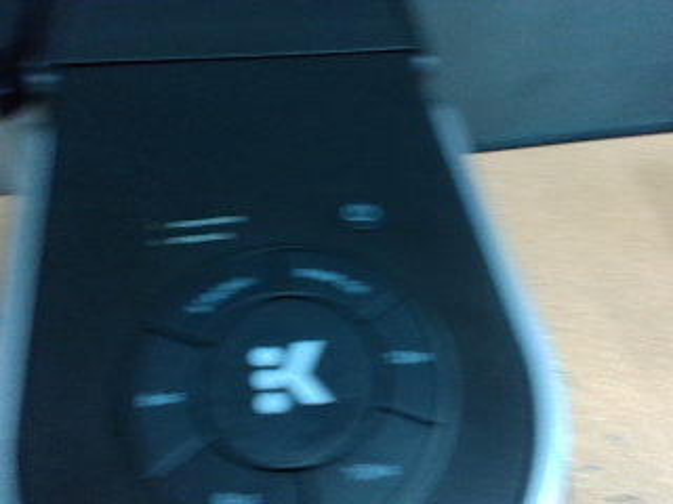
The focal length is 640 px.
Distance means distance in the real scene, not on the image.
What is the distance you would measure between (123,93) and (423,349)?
11.1 cm

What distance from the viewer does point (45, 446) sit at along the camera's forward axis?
123 millimetres

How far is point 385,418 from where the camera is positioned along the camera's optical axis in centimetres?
13.4

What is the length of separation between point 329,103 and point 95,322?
0.09m

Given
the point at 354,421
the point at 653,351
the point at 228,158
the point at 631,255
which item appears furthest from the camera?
the point at 631,255

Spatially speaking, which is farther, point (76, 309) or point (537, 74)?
point (537, 74)

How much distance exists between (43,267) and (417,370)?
0.286 ft

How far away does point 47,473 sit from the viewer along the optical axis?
12.0 centimetres

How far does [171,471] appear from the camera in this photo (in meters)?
0.12

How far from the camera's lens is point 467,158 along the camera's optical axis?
184 millimetres

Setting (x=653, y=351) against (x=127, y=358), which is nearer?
(x=127, y=358)

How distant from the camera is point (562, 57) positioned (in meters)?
0.59

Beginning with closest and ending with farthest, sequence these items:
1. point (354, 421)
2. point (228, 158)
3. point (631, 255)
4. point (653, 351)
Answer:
point (354, 421) → point (228, 158) → point (653, 351) → point (631, 255)

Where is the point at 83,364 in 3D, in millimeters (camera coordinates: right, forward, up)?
(-54, 134, -23)

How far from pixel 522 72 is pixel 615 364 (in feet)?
0.88

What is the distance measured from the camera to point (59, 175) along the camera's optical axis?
0.16m

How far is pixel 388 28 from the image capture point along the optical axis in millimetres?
215

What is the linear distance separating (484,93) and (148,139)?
1.551 ft

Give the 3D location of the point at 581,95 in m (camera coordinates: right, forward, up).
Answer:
(0.227, 0.629, 0.151)

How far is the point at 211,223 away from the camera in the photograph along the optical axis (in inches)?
6.25

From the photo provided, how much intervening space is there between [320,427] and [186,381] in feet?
0.10

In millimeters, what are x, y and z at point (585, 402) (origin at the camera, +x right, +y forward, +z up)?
(179, 486, -113)

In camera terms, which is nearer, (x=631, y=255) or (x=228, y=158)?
(x=228, y=158)
